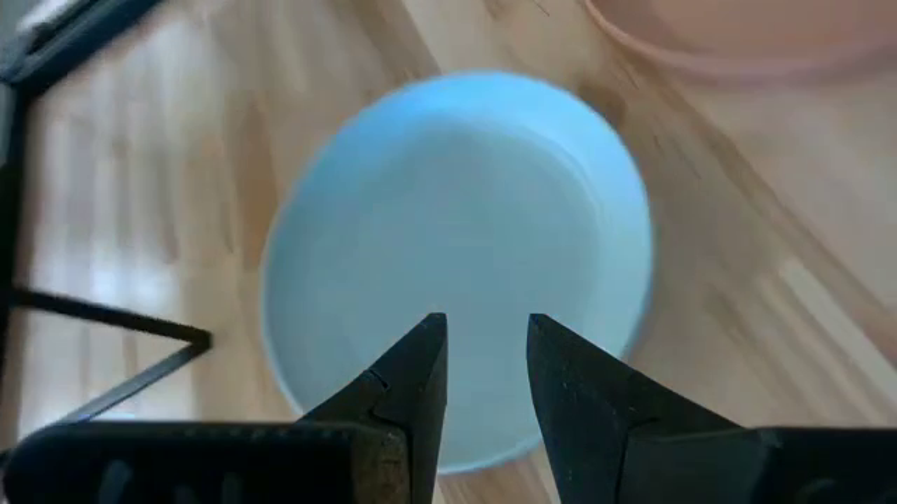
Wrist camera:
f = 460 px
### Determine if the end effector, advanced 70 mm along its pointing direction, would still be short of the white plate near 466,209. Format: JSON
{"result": true}

